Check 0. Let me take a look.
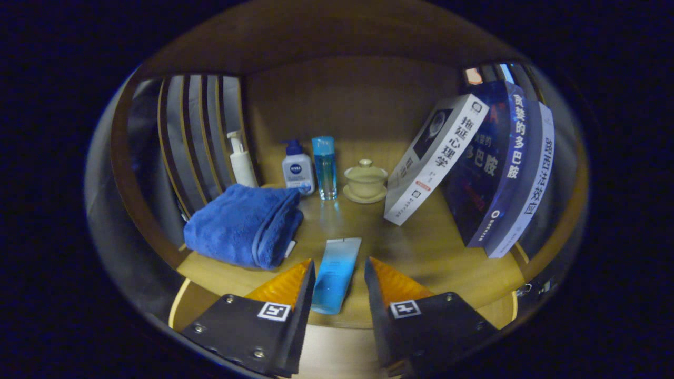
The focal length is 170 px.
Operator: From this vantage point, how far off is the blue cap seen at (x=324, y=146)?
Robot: Roughly 27.7 centimeters
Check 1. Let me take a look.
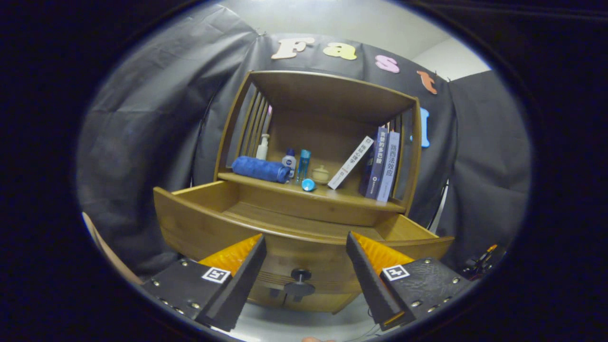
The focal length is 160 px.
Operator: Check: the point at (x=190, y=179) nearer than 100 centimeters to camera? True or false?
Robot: True
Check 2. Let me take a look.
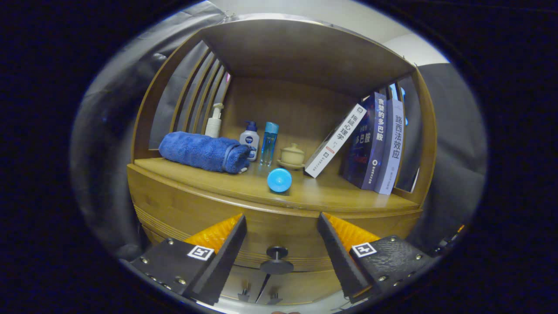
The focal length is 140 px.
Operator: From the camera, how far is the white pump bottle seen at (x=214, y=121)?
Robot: Roughly 37.7 centimeters
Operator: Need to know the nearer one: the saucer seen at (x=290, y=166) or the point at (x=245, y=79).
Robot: The saucer seen at (x=290, y=166)
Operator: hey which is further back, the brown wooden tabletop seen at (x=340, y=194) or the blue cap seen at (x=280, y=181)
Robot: The brown wooden tabletop
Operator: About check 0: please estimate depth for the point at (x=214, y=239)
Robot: Roughly 16.5 centimeters
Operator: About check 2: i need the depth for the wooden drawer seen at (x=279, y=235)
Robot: Roughly 14.4 centimeters
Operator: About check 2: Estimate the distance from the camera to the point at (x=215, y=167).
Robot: Roughly 21.1 centimeters
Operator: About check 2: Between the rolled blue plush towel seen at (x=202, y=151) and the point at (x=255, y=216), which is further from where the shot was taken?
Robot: The rolled blue plush towel seen at (x=202, y=151)
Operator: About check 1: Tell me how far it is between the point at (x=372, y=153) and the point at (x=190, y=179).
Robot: Roughly 86.2 centimeters
